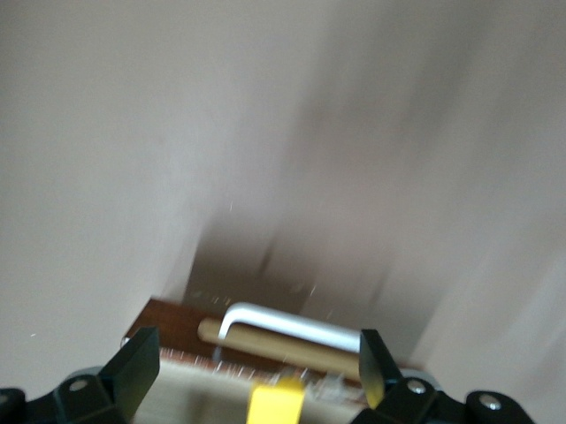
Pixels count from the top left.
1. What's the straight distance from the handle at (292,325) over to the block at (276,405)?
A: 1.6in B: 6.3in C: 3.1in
C
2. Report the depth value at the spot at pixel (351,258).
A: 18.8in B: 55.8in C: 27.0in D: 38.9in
A
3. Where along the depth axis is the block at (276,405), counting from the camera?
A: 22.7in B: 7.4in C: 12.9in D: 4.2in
C
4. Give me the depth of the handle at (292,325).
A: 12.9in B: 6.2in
A
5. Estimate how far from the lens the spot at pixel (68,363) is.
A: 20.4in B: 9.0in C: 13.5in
A
